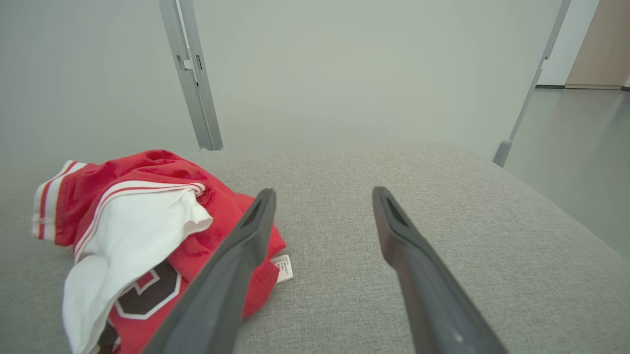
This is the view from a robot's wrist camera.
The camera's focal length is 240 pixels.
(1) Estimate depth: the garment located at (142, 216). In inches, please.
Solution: roughly 6.9 in
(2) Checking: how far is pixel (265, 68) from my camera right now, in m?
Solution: roughly 0.651 m
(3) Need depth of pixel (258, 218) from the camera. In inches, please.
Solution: roughly 3.5 in
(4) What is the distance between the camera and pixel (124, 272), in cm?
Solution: roughly 14.5 cm
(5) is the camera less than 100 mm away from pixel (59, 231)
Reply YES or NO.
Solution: NO
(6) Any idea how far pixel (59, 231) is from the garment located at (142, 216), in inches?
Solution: roughly 4.5 in
